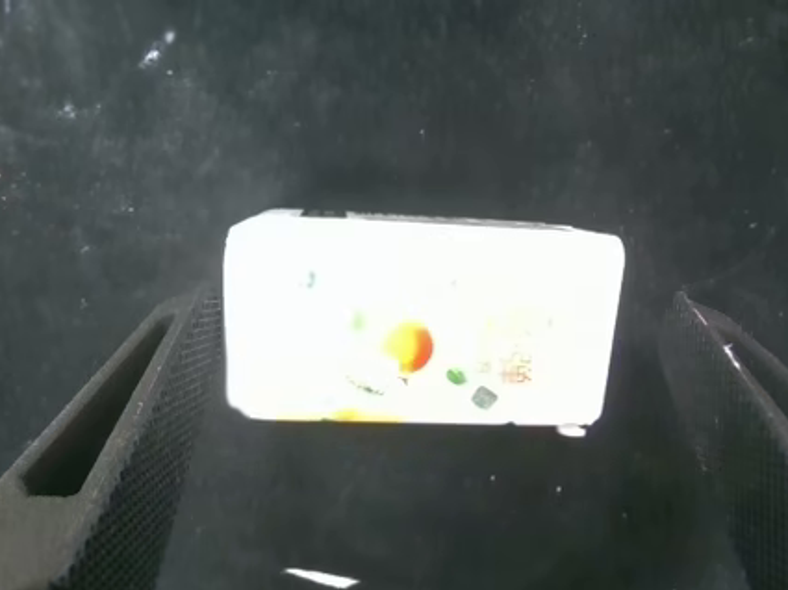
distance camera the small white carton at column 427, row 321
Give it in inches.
Looks like 4.7in.
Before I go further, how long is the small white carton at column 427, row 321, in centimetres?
7.9cm.
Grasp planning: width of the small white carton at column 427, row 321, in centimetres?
Just about 4.2cm.
